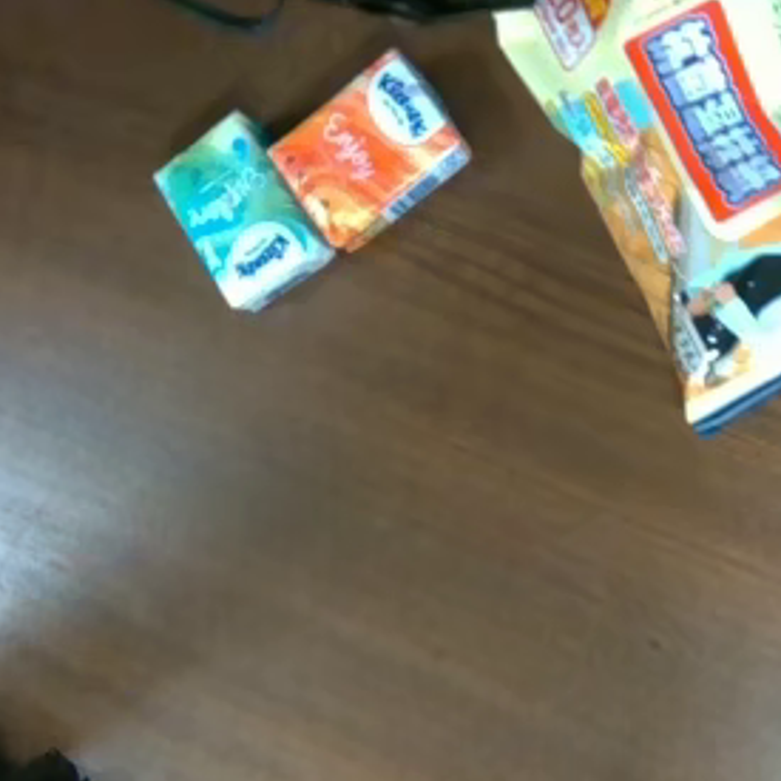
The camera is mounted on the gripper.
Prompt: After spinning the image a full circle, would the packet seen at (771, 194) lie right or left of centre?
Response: right

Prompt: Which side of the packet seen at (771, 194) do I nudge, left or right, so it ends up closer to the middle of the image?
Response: right

